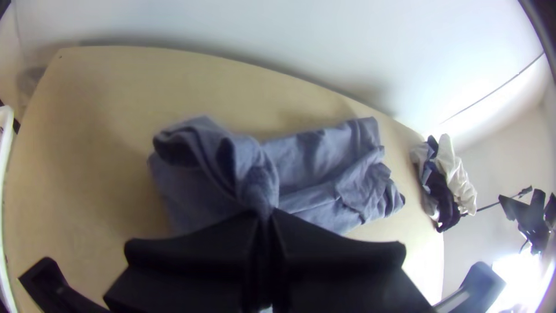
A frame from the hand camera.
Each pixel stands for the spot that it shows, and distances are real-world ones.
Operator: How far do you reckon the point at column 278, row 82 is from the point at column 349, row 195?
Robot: approx. 24.5 centimeters
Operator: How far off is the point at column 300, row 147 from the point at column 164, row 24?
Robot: approx. 40.5 centimeters
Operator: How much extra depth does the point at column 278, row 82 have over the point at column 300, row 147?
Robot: approx. 5.3 centimeters
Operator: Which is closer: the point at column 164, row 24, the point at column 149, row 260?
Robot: the point at column 149, row 260
